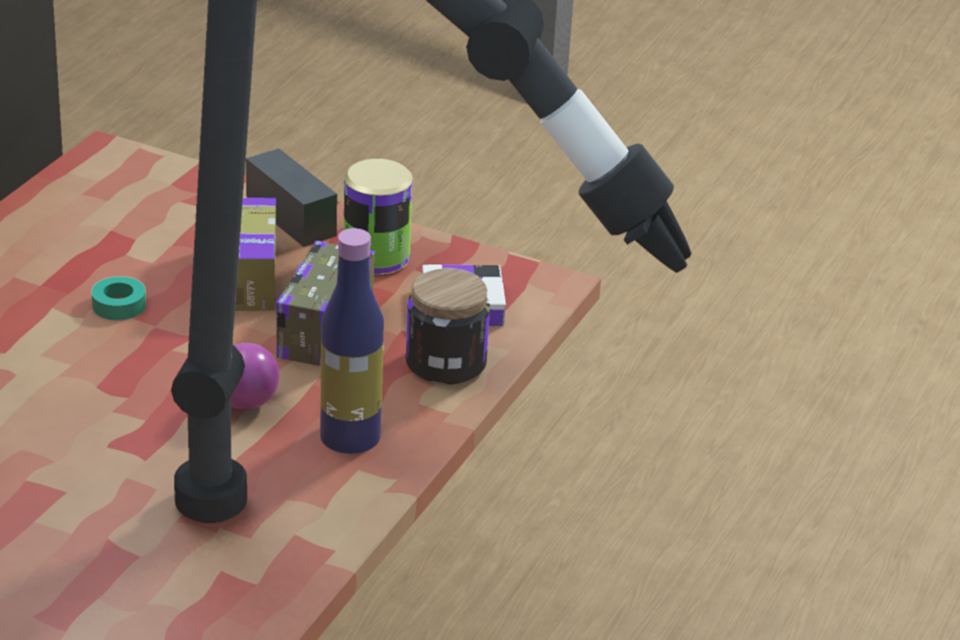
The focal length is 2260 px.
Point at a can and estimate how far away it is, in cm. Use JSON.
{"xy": [380, 210], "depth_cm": 243.8}
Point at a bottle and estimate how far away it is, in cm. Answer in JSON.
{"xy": [351, 353], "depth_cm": 215.2}
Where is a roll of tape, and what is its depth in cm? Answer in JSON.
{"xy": [117, 290], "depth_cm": 242.3}
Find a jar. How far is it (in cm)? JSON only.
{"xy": [447, 326], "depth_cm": 227.7}
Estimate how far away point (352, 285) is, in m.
2.126
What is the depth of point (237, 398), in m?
2.235
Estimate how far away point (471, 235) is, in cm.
376.0
